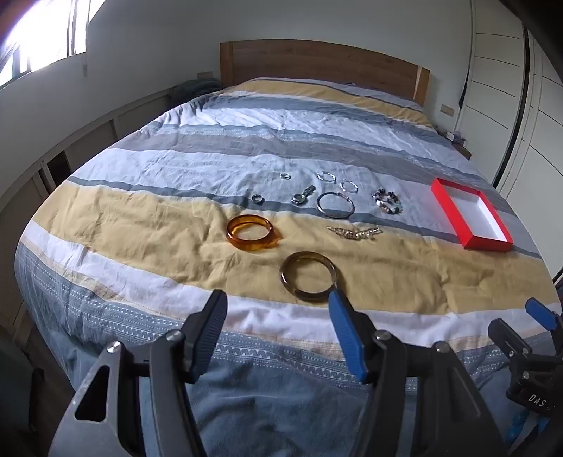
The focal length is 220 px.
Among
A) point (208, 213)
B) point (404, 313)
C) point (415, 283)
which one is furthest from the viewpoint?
point (208, 213)

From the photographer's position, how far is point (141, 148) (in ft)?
1.82

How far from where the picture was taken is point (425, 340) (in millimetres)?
204

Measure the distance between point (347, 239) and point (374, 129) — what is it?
2.507 ft

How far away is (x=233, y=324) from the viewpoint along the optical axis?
9.06 inches

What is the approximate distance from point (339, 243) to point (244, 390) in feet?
0.77

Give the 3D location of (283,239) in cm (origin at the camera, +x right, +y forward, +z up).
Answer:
(0.6, 32.2, -0.5)

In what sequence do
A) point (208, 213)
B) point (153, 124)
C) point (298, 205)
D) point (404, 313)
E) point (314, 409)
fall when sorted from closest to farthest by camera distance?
point (314, 409) → point (404, 313) → point (208, 213) → point (298, 205) → point (153, 124)

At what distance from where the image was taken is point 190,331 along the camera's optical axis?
75mm

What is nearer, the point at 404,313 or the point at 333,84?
the point at 404,313

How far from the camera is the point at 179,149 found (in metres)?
0.55

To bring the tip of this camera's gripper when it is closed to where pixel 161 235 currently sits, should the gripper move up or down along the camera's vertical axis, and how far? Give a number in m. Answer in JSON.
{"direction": "up", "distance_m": 0.036}

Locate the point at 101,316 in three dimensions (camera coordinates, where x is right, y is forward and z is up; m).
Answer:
(-0.220, 0.186, -0.099)

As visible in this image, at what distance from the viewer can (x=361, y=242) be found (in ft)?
1.04

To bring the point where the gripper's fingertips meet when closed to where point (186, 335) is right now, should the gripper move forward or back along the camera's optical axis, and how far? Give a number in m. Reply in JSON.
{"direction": "back", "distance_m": 0.059}

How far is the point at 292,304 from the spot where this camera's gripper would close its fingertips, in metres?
0.13

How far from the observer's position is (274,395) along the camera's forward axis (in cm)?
15.7

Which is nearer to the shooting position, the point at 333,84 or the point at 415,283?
the point at 415,283

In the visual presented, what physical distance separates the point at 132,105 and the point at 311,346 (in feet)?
6.03

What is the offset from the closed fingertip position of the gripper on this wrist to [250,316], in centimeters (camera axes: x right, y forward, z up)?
(-3.3, 10.4, -5.7)

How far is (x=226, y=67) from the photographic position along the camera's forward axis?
1.46m

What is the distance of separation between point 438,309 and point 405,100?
1.74 m

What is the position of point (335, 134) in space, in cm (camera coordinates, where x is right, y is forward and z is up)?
(20.4, 69.6, 36.6)

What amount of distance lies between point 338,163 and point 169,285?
44.1 cm

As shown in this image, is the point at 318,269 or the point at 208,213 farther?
the point at 208,213

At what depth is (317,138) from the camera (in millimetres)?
641

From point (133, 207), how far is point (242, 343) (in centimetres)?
33.8
